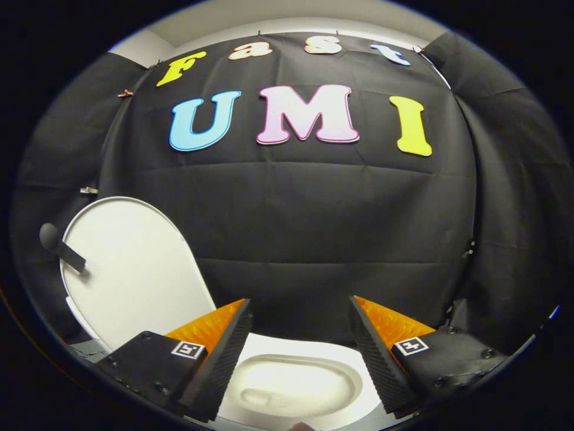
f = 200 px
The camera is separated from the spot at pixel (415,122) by 584 millimeters.
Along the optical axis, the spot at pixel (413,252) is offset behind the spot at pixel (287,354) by 264 millimeters.
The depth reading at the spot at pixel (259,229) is 671 millimeters.
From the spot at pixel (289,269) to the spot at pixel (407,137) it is 723 millimeters.
